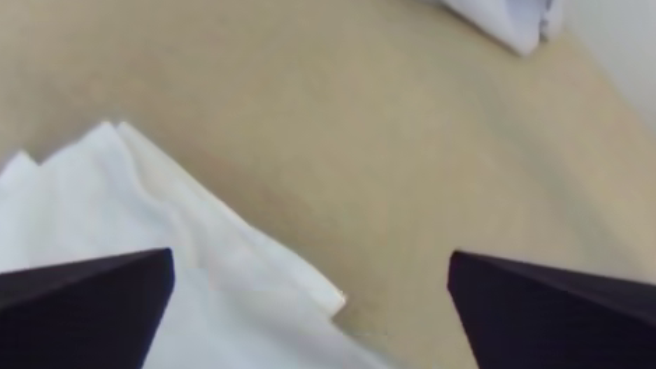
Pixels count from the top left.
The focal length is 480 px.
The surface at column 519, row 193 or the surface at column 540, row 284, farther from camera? The surface at column 519, row 193
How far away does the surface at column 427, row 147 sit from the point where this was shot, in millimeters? 311 millimeters
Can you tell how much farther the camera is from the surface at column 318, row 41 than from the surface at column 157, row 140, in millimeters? 74 millimeters
